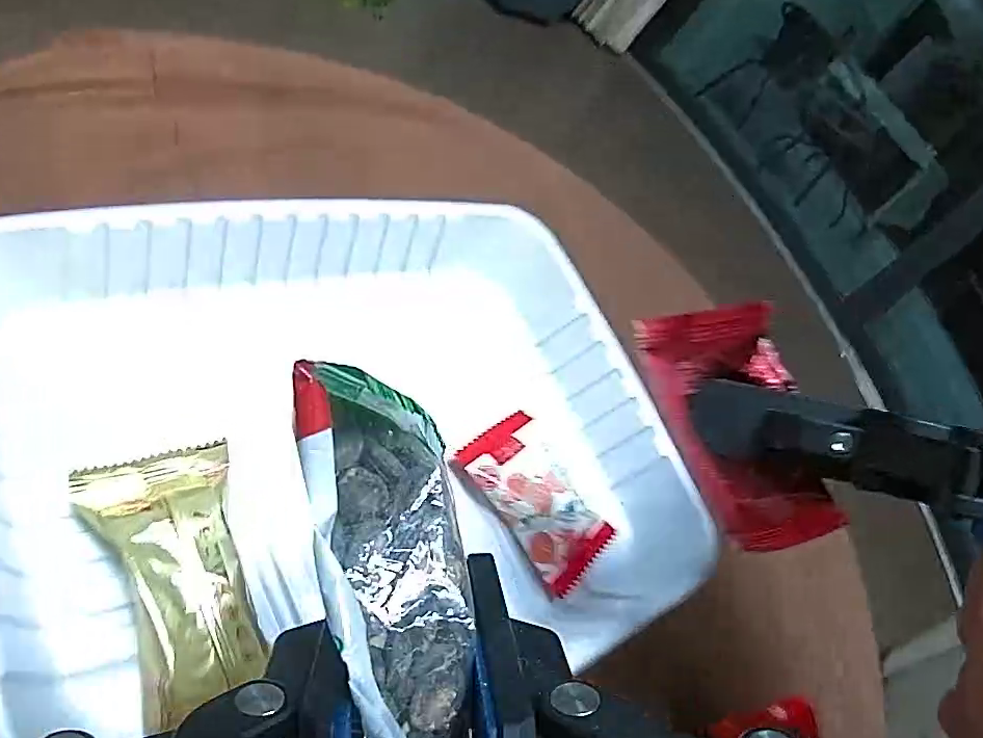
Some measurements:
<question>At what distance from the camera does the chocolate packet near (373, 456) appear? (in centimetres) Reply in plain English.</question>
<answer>Seen from the camera, the chocolate packet near (373, 456) lies at a depth of 10.4 centimetres.</answer>
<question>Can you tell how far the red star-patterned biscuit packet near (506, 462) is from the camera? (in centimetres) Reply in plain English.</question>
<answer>The red star-patterned biscuit packet near (506, 462) has a depth from the camera of 28.3 centimetres.</answer>
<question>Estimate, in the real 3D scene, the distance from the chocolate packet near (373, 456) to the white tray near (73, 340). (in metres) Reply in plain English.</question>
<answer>The chocolate packet near (373, 456) and the white tray near (73, 340) sit about 0.177 metres from each other.</answer>
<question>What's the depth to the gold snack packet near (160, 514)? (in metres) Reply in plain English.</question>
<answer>Seen from the camera, the gold snack packet near (160, 514) lies at a depth of 0.200 metres.</answer>
